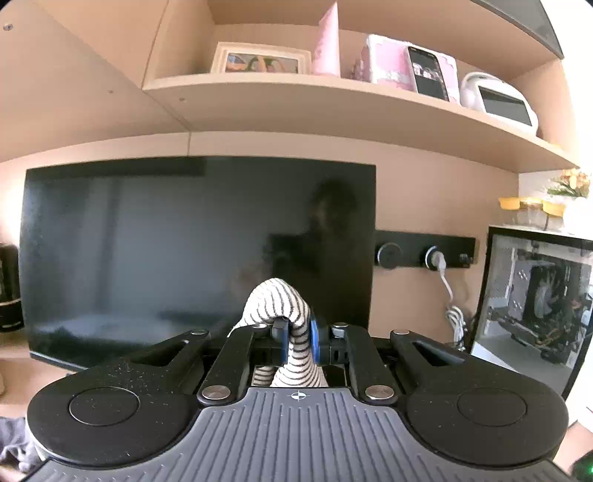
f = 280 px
How much is the distance from pixel x=126, y=114 to pixel x=430, y=143?
A: 322 mm
B: 607 mm
B
Find the depth of pixel x=126, y=114.
A: 90 mm
B: 43 mm
C: 402 mm
D: 191 mm
C
What's the distance from my viewpoint to pixel x=120, y=421?
A: 43 mm
B: 91 mm
A
How much distance separates the camera from pixel x=430, y=143?
A: 514 mm
B: 774 mm
A
Estimate the distance that separates pixel x=120, y=421 and pixel x=243, y=86.
A: 386 mm
B: 583 mm
A
What distance separates pixel x=354, y=304 from the camera?
A: 211 mm
B: 449 mm
B
From where this photo was taken, how far away is pixel x=162, y=293?
A: 210 mm
B: 432 mm
B
How distant is pixel x=209, y=352 from pixel x=162, y=293?
A: 399 mm
B: 257 mm
C: 620 mm
A
